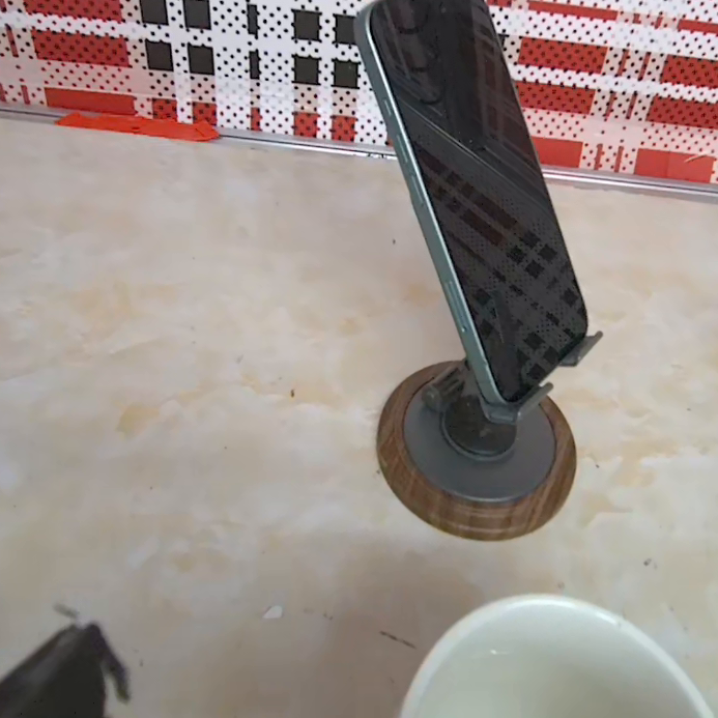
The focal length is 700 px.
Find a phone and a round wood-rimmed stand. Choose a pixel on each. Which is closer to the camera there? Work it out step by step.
Phone: at (427, 35), depth ≈ 25.5 cm
Round wood-rimmed stand: at (482, 497), depth ≈ 29.9 cm
Comparison: 25.5 < 29.9
Closer to the camera: phone
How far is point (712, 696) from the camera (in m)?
0.260
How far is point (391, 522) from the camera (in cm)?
29.7
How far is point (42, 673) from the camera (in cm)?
8.3
